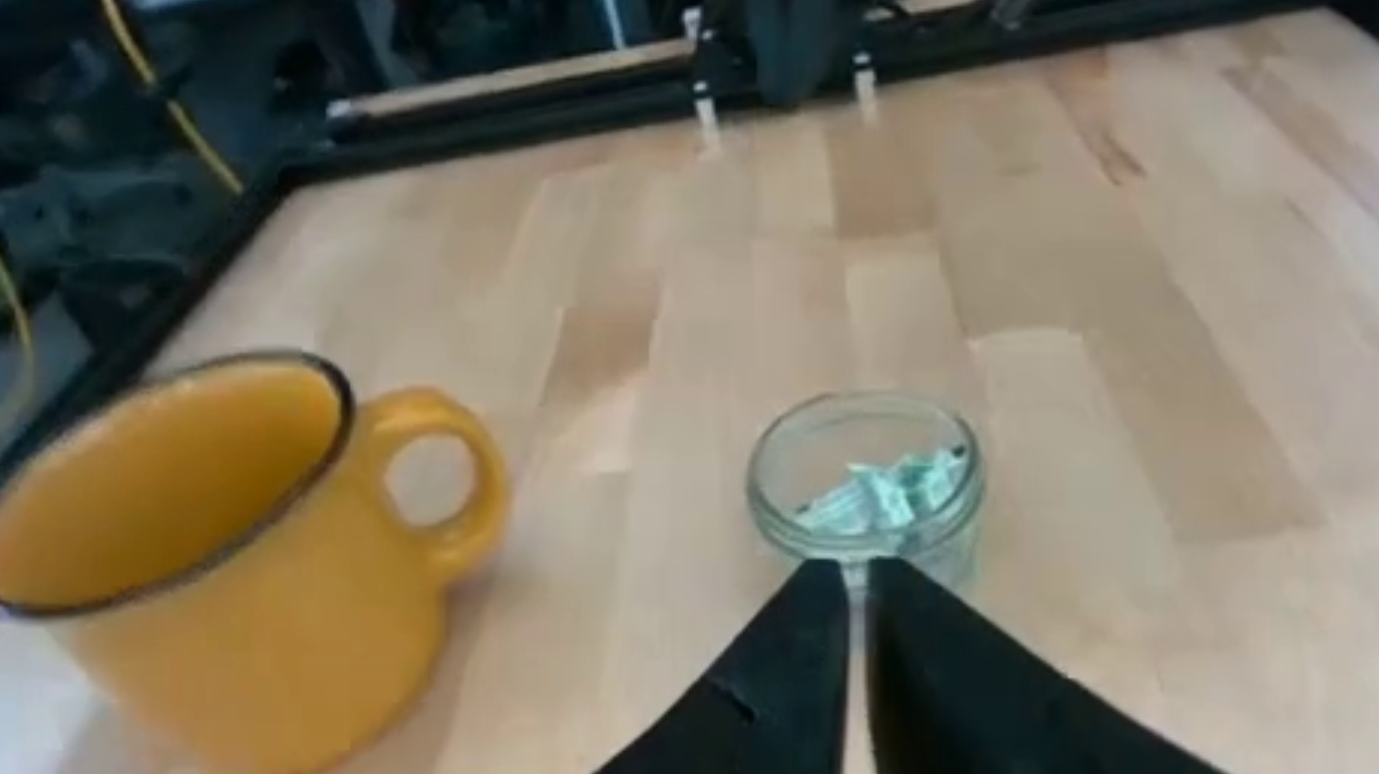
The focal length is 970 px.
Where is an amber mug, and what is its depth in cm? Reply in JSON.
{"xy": [228, 563], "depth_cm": 25.0}
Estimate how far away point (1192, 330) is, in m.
0.40
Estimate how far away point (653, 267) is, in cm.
53.1
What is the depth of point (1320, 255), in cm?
42.6
